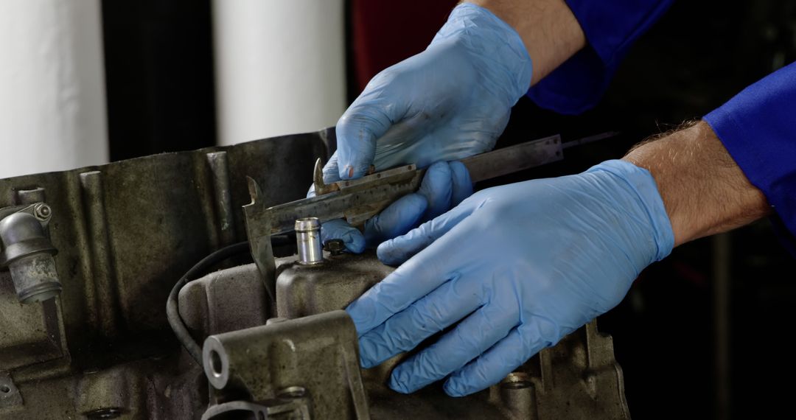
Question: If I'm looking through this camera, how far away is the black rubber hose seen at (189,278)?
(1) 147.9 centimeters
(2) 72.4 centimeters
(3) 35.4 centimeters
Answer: 2

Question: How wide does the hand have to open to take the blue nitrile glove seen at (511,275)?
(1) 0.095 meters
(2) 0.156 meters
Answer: 1

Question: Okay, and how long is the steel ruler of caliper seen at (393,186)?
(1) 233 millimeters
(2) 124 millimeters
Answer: 1

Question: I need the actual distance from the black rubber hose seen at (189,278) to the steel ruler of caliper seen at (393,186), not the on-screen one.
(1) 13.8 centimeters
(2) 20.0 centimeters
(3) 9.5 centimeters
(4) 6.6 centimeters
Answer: 1

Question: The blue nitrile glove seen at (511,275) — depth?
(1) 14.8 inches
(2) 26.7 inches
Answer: 2

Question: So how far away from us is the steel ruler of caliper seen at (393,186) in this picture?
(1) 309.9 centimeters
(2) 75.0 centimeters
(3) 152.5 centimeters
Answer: 2

